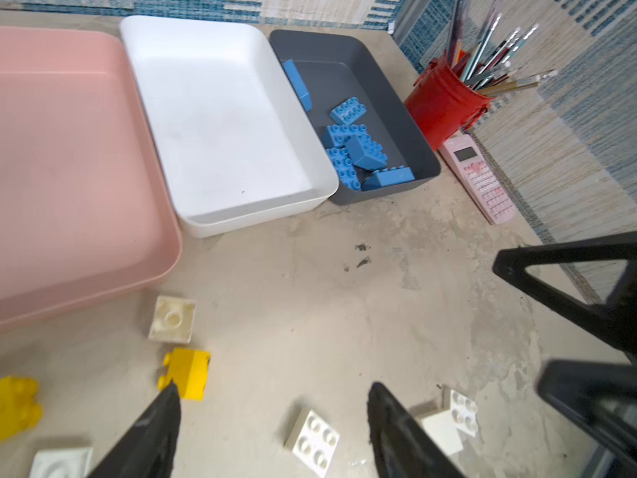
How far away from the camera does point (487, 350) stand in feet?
1.274

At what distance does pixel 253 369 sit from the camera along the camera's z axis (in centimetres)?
25.1

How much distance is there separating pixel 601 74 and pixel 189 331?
66.0cm

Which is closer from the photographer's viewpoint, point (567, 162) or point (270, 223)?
point (270, 223)

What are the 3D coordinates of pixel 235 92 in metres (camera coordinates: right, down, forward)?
(-0.116, -0.190, 0.374)

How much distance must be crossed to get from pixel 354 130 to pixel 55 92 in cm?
35.7

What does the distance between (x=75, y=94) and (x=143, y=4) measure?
202 millimetres

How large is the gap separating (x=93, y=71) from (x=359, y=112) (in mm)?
355

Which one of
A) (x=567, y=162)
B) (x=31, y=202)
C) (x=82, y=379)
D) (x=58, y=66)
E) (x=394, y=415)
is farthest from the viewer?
(x=567, y=162)

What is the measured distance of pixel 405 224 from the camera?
41.7 cm

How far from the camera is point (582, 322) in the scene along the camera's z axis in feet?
0.637

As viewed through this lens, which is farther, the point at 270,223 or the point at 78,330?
the point at 270,223

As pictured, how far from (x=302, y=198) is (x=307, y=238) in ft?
0.167

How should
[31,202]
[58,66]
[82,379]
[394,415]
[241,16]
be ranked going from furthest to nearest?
[241,16], [58,66], [31,202], [82,379], [394,415]

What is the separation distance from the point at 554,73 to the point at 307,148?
0.315m

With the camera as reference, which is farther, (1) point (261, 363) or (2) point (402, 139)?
(2) point (402, 139)

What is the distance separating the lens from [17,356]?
0.177 meters

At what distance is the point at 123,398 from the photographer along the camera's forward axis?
19.9cm

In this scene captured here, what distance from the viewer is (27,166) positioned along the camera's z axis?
0.222m

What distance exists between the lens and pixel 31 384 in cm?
16.7

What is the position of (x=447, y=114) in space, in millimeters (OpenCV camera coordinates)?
(179, -167, 434)

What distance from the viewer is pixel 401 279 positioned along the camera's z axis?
0.372 meters

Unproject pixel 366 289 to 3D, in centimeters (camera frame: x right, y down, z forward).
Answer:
(5.2, 5.4, 34.2)
